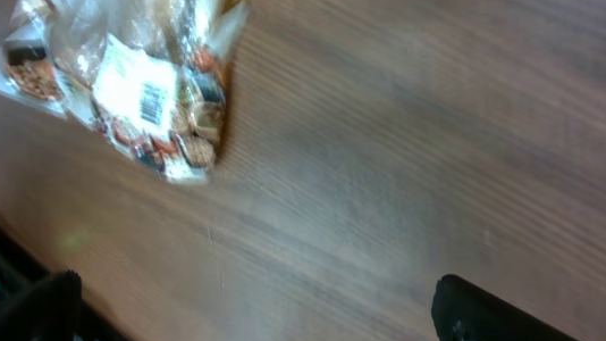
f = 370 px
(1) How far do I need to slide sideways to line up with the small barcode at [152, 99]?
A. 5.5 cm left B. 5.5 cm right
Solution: A.
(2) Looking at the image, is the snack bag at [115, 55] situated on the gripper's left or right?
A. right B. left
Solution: B.
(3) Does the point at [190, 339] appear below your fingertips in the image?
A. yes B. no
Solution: A.
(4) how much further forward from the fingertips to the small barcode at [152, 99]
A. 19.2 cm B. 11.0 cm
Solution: B.
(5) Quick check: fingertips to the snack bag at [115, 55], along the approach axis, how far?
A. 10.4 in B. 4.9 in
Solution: B.
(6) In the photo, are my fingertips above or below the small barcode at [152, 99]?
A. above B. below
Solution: B.
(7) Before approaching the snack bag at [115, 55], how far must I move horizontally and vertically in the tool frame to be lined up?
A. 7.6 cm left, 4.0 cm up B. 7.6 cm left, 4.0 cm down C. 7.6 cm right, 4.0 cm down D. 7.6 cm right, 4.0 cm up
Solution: A.
